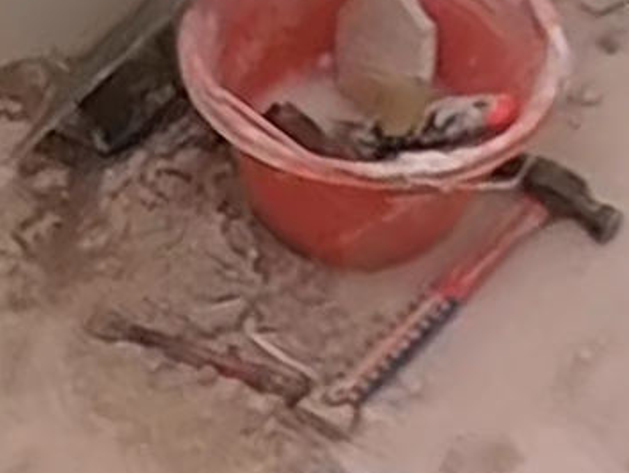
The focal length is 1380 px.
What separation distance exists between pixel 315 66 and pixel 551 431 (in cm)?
35.0

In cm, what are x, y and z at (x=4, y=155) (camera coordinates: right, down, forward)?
(-24.0, -6.3, 105.8)

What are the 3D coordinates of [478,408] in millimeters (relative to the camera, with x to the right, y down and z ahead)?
(111, 116, 939)

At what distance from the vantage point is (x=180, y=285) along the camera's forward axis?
96.6 centimetres

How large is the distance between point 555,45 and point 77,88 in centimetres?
37.8

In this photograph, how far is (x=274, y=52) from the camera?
3.583ft

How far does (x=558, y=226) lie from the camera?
1.030m

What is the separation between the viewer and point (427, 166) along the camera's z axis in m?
0.840

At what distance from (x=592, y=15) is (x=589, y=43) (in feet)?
0.112

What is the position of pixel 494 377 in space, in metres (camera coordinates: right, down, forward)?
(0.123, 0.097, 0.955)

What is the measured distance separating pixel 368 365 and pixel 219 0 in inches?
12.51

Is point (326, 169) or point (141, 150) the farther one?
point (141, 150)

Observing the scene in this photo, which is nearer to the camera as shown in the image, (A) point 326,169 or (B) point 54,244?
(A) point 326,169

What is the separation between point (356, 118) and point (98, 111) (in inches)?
8.06

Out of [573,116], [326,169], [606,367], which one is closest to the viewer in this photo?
[326,169]

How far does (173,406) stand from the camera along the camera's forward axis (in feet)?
3.027

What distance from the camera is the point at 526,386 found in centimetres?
95.3

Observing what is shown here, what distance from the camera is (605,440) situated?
93.5cm

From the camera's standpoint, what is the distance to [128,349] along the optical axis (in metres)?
0.945

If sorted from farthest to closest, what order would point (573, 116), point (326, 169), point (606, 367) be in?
point (573, 116), point (606, 367), point (326, 169)

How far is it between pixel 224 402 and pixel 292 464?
0.062 metres

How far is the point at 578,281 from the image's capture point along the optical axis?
1006 mm
